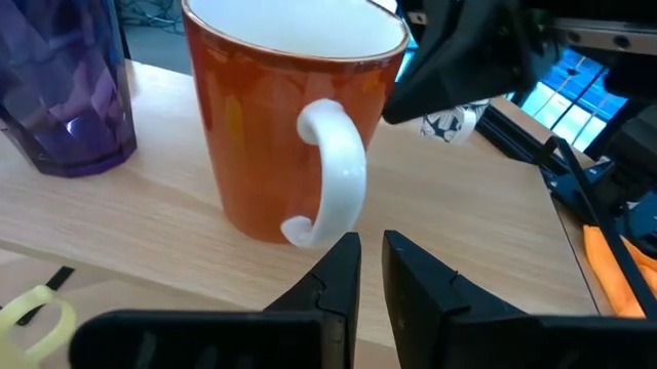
Quick check: fingertips to the tall purple tumbler, along the approach axis, how far? Roughly is fine. Reply in plain English. 8 cm forward.
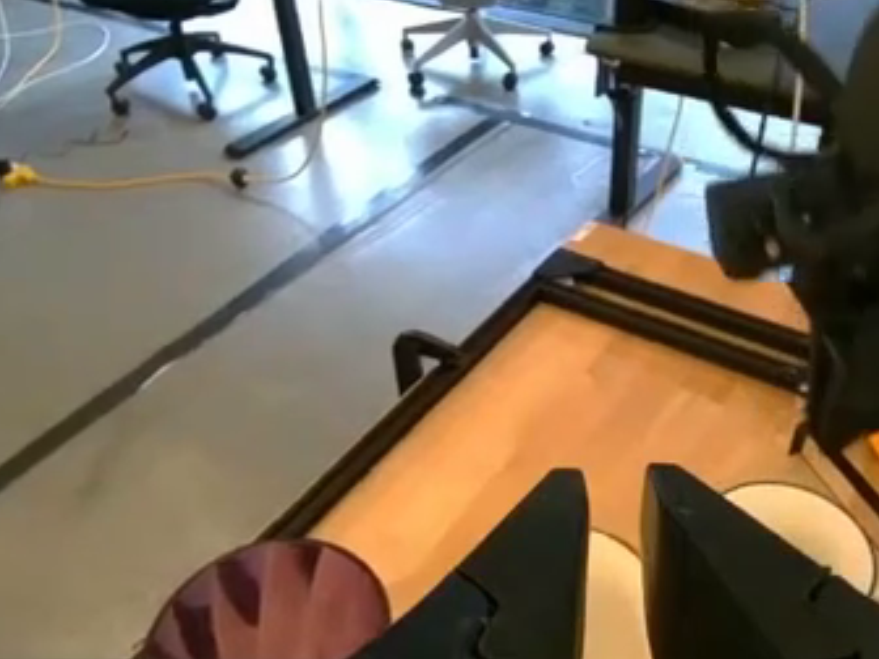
Quick check: fingertips to the mug seen at (786, 508), along the approach axis, how far? Roughly is fine. Reply in plain English. 28 cm forward.
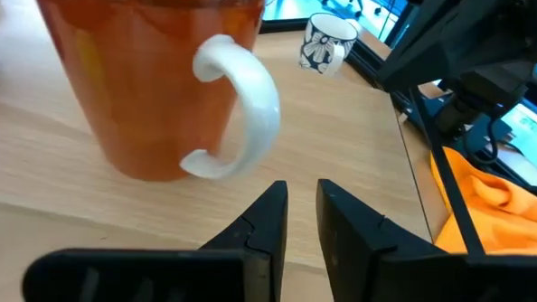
Quick check: fingertips to the orange cloth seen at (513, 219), along the approach axis, how far? Roughly is fine. Reply in plain English. 23 cm forward.
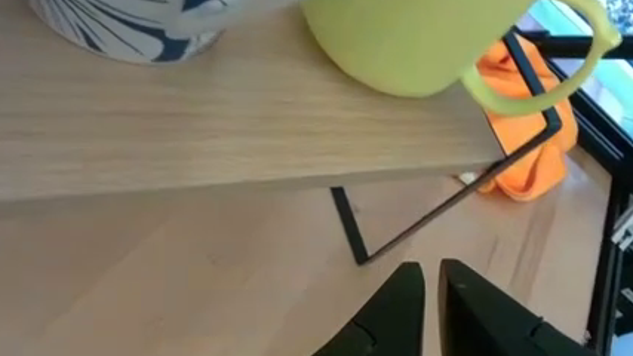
Quick check: fingertips to the orange cloth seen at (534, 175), along the approach axis, how far? Roughly is fine. Reply in plain English. 35 cm forward.
